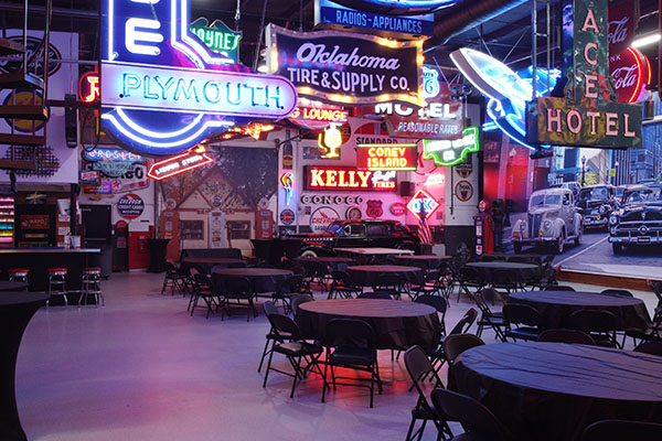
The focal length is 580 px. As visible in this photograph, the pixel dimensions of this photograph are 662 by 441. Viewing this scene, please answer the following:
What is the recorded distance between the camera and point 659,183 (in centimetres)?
1230

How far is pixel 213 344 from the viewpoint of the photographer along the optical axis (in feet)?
23.7

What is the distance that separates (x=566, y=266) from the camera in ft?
47.6

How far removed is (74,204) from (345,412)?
913 cm

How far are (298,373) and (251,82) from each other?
2.74 m

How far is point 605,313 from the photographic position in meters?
5.45

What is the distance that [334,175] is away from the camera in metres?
18.9

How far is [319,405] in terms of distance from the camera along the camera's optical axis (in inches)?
195

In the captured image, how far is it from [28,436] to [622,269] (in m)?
12.4

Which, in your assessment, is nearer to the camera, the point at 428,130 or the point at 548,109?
the point at 548,109

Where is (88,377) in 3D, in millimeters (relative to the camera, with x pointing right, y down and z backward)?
(-2388, 1550, -5676)

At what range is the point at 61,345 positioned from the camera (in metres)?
7.08

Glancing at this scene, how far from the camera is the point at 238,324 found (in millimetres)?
8680

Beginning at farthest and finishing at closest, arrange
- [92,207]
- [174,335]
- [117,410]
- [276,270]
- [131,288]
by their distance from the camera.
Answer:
[92,207], [131,288], [276,270], [174,335], [117,410]

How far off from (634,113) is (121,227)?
14577mm

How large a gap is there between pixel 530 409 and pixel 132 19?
4470mm

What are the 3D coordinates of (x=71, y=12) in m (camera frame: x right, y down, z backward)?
(-5.13, -4.11, -11.38)

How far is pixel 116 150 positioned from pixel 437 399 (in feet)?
43.0

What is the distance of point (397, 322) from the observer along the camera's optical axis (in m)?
5.14

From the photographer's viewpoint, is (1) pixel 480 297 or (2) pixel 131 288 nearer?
(1) pixel 480 297

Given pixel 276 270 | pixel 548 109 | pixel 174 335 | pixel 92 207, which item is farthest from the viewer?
pixel 92 207

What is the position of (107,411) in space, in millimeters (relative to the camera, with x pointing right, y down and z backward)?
(-1825, 1564, -4703)

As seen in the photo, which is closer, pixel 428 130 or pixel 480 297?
pixel 480 297
